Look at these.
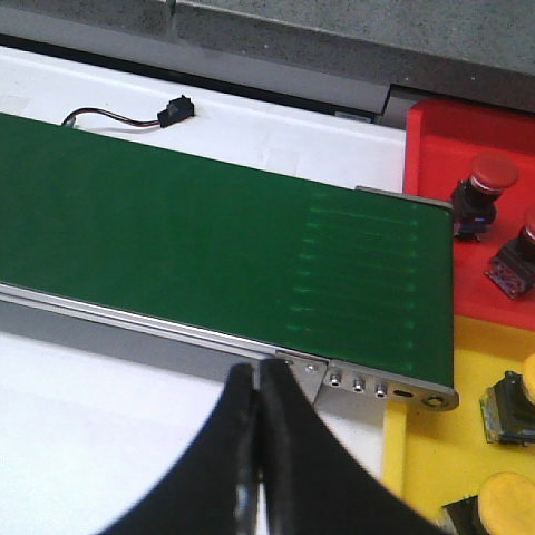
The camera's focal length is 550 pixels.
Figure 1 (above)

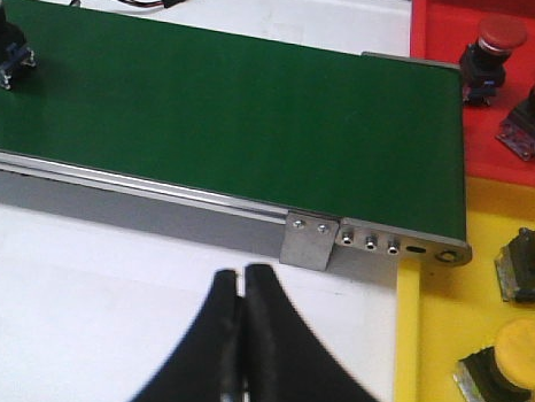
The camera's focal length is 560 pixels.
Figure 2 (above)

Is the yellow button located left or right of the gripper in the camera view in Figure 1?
Right

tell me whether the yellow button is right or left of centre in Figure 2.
Right

